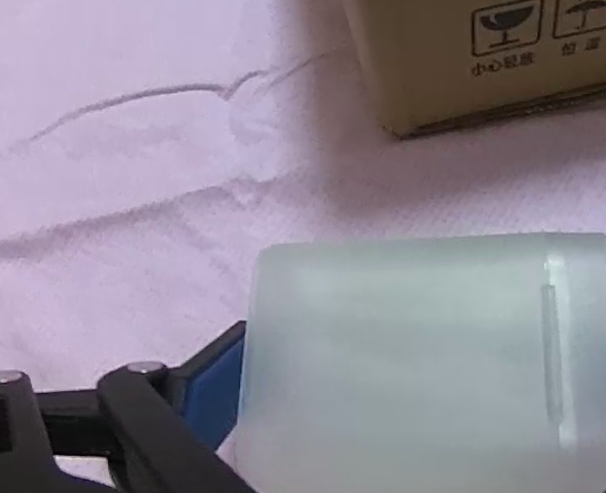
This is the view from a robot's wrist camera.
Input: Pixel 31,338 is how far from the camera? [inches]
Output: 7.7 in
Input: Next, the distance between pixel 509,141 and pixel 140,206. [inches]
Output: 4.8 in
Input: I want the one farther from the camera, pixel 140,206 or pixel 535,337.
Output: Pixel 140,206
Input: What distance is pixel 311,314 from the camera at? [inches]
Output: 5.1 in
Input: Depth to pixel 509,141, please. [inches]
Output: 7.4 in
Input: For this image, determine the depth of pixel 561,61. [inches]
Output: 6.8 in
